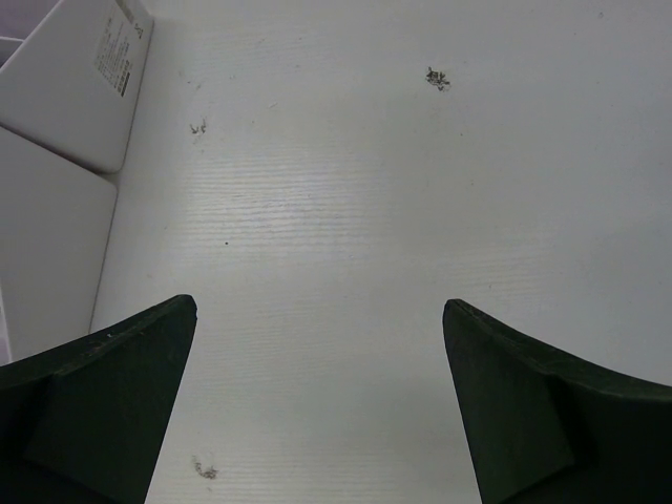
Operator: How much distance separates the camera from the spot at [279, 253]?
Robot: That's 12.7 in.
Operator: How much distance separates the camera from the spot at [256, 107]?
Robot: That's 13.2 in.
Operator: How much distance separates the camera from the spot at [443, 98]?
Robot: That's 12.8 in.
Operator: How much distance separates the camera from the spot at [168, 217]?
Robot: That's 13.1 in.
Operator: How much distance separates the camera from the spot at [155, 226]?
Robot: That's 13.1 in.
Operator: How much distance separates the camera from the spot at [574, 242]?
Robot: That's 12.2 in.
